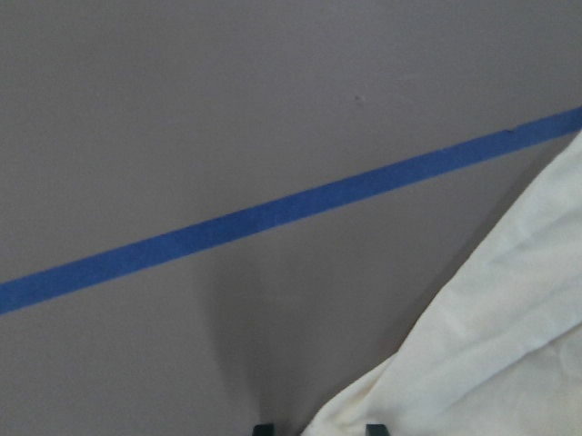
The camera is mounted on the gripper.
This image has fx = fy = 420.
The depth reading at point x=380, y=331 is 16.5 cm.
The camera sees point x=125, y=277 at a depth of 15.0 cm.
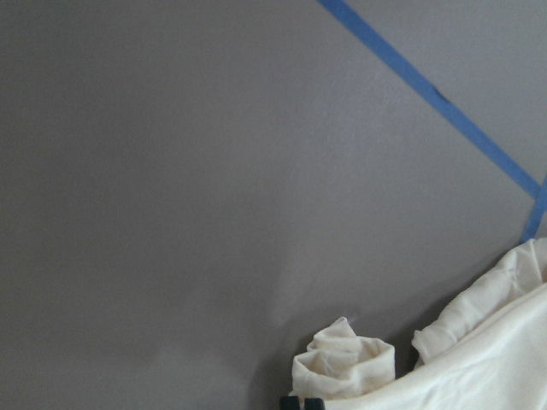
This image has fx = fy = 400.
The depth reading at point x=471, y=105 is 22.6 cm.
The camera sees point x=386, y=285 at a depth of 20.6 cm.
